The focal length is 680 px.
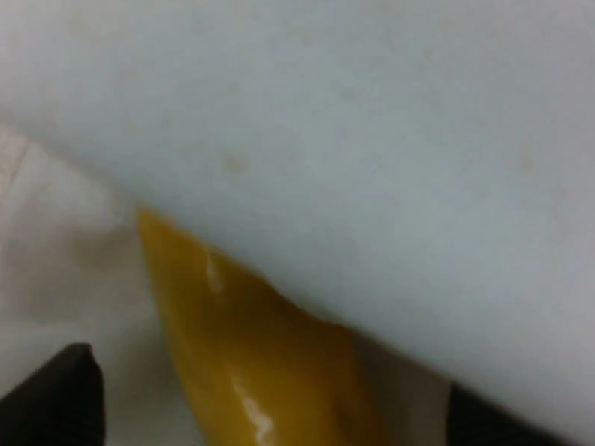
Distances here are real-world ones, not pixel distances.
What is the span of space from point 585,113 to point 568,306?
38mm

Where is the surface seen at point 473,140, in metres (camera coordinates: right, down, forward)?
(0.034, -0.016, 0.133)

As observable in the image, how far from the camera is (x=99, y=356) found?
14.9 centimetres

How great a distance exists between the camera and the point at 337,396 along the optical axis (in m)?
0.129

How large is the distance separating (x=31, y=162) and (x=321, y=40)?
0.070 metres

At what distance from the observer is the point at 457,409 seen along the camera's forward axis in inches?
4.55

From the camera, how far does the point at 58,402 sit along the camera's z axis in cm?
9.3

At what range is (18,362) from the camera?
14.5 centimetres

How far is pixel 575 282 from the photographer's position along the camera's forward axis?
0.130 m

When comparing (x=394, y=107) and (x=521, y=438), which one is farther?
(x=394, y=107)

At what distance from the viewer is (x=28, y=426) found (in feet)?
0.279

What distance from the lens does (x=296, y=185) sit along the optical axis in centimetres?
12.9

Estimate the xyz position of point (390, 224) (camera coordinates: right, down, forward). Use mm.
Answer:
(17, 0, 128)

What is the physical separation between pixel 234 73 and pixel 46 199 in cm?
5.4

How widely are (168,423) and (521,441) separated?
83 millimetres

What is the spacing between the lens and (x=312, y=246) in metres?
0.129

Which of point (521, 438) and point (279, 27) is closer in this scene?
point (521, 438)

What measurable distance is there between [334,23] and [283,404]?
2.93 inches

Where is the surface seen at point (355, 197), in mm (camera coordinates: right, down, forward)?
(11, -5, 129)

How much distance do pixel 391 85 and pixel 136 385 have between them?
0.278 feet

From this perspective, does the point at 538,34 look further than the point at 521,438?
Yes
